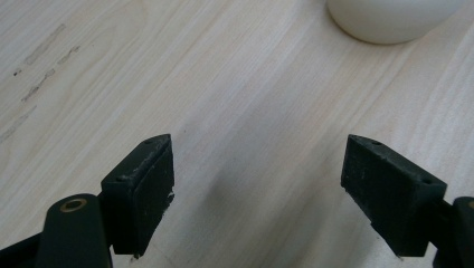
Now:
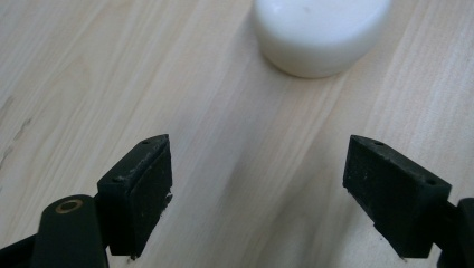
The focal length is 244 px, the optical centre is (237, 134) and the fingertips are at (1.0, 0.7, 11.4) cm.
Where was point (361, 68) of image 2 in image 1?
[433, 38]
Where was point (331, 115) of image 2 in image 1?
[387, 91]
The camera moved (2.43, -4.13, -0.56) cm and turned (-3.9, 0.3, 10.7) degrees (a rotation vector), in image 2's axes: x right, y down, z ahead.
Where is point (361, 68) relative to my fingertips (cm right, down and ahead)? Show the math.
In image 1: (433, 38)
Lens distortion: small
Without the rotation = (433, 38) rotated by (3.9, -0.3, -10.7) degrees = (414, -17)
Parallax in y = -17 - 68 = -85 px
Pixels from centre = -17 - 134 = -151 px
Depth = (focal length * move down - pixels from centre * move ahead) / parallax = (244 * (-4.13) - (-151) * (-0.56)) / (-85) = (-1007.72 - 84.56) / (-85) = -1092.28 / (-85) = 12.9 cm
Right of the camera = (x - centre x) * depth / focal length = (361 - 237) * 12.9 / 244 = 6.6 cm
Down from the camera = (y - centre y) * depth / focal length = (68 - 134) * 12.9 / 244 = -3.5 cm
Offset = (right, down, depth) - fingertips = (6.6, -3.5, 12.9) - (1.0, 0.7, 11.4) = (5.6, -4.2, 1.5) cm
Would closing now pinch that exact spot? no
